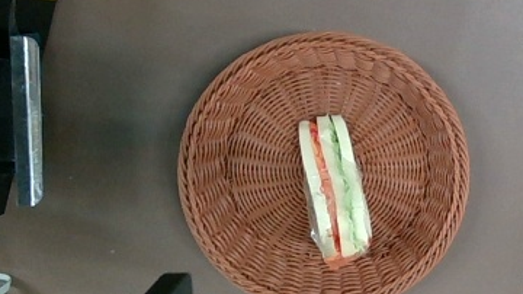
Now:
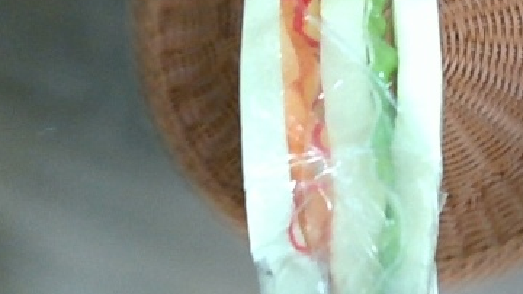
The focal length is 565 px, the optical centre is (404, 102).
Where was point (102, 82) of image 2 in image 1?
[148, 216]
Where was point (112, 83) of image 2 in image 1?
[155, 216]
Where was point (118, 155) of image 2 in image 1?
[160, 261]
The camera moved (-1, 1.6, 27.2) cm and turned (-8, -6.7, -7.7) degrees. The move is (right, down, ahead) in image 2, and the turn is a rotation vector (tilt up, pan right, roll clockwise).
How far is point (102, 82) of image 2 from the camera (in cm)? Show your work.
Match in image 1: (148, 216)
Lens distortion: small
Without the rotation = (148, 216) rotated by (8, 6.7, 7.7) degrees = (220, 104)
Parallax in x = 220 − 102 = 118 px
Pixels from centre = 220 − 404 = -184 px
Depth = (focal length × move right − pixels from centre × move ahead) / parallax = (565 × (-1) − (-184) × 27.2) / 118 = (-565 − (-5004.8)) / 118 = 4439.8 / 118 = 37.6 cm
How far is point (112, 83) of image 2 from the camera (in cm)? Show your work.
Match in image 1: (155, 216)
Lens distortion: small
Without the rotation = (155, 216) rotated by (8, 6.7, 7.7) degrees = (226, 105)
Parallax in x = 226 − 112 = 114 px
Pixels from centre = 226 − 404 = -178 px
Depth = (focal length × move right − pixels from centre × move ahead) / parallax = (565 × (-1) − (-178) × 27.2) / 114 = (-565 − (-4841.6)) / 114 = 4276.6 / 114 = 37.5 cm
